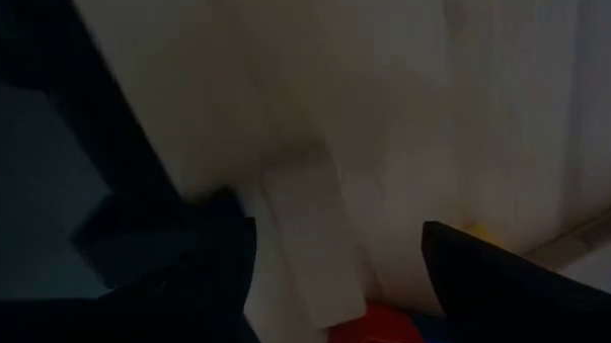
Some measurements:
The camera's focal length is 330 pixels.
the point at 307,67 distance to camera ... 0.103 meters
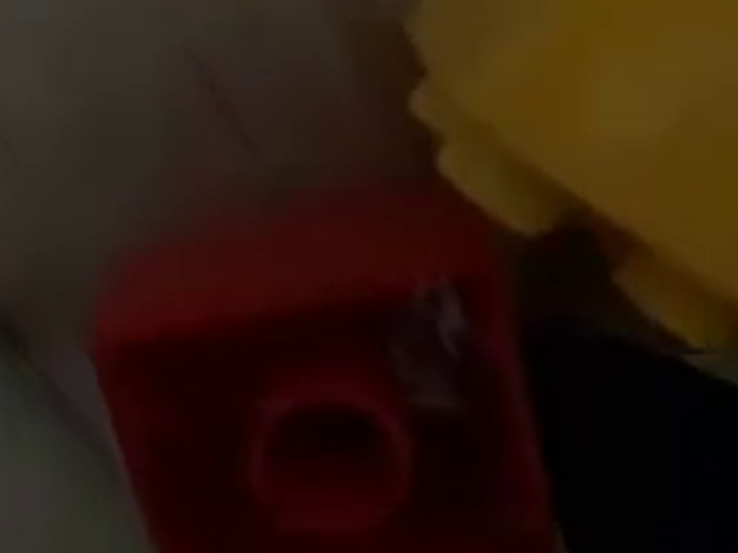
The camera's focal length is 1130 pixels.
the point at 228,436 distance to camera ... 0.095 meters
